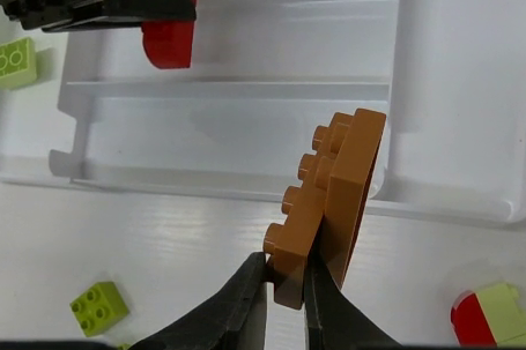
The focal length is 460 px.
Before I do anything, I need to know how wide the yellow-green lego @ 99,307 is.
A: 7.9 cm
B: 3.6 cm
C: 5.3 cm
B
What distance is the yellow-green lego @ 99,307 from the camera at?
A: 34.8 cm
B: 75.6 cm
A
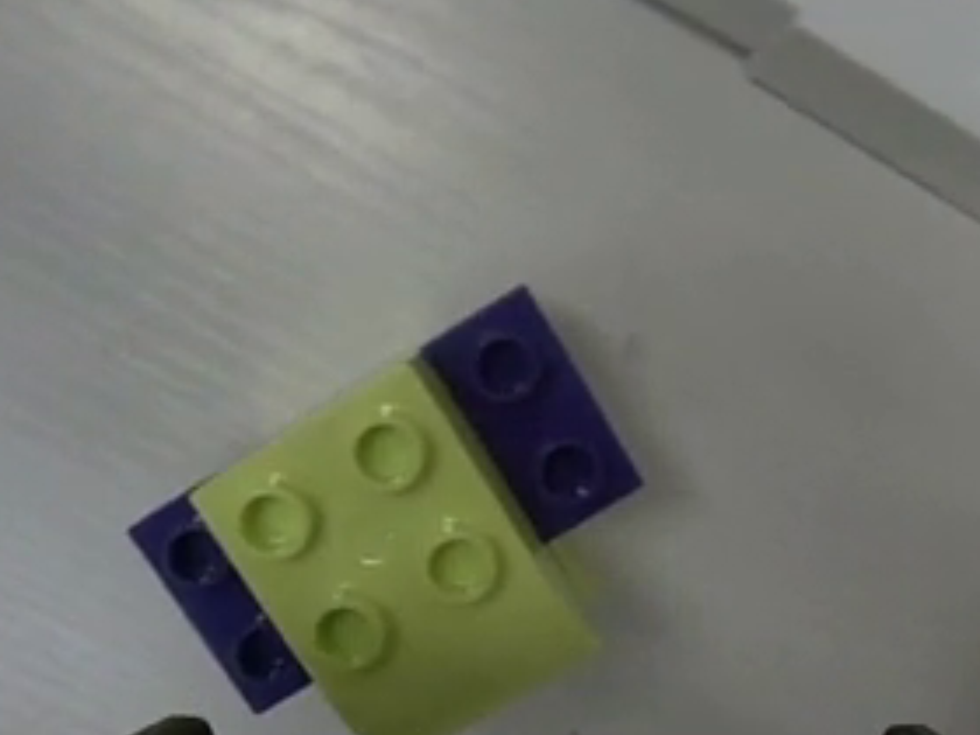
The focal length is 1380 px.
What distance is the yellow-green lego @ 372,530 from the camera at?
A: 16.6 cm
B: 29.1 cm
A
